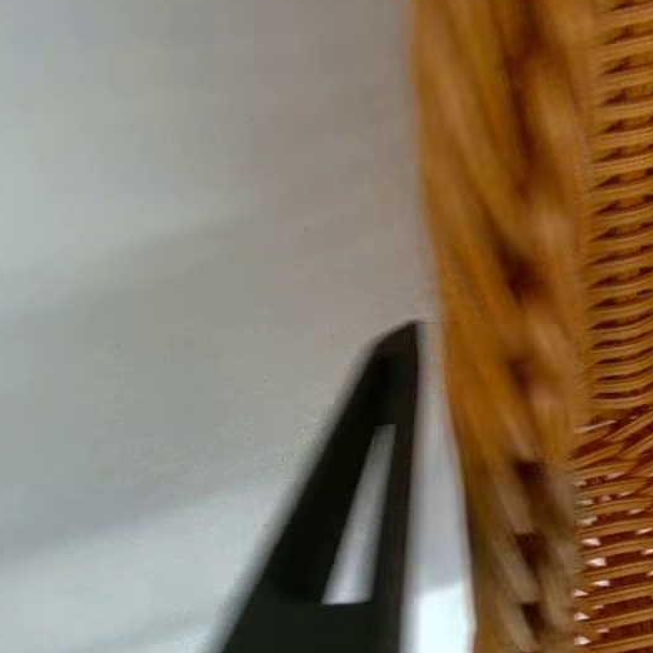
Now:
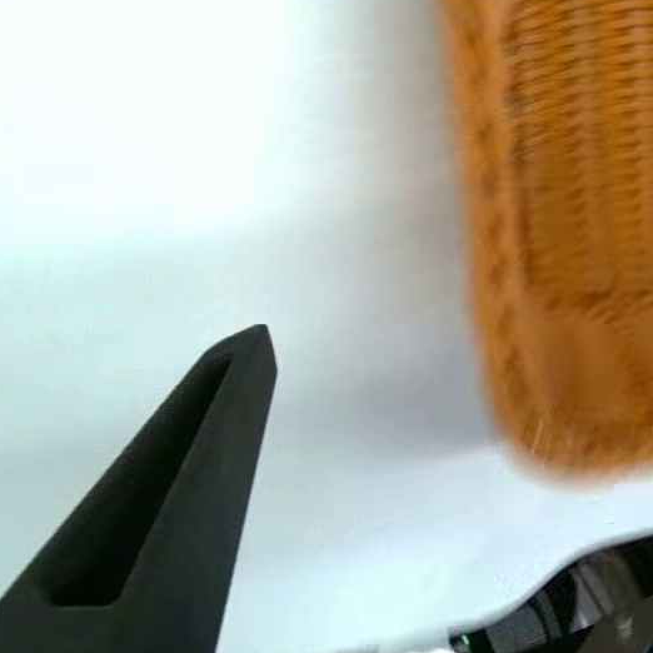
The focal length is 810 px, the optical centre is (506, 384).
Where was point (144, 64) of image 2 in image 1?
out of view
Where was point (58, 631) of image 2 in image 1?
on the gripper
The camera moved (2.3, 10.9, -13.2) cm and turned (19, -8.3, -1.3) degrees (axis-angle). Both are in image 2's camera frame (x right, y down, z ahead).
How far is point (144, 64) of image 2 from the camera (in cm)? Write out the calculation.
Match in image 1: out of view, so can't triangulate
Depth by eye ≈ 27.2 cm
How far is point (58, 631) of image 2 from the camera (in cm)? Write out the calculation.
Match in image 1: it moves with the camera, so can't triangulate
Depth by eye ≈ 7.2 cm
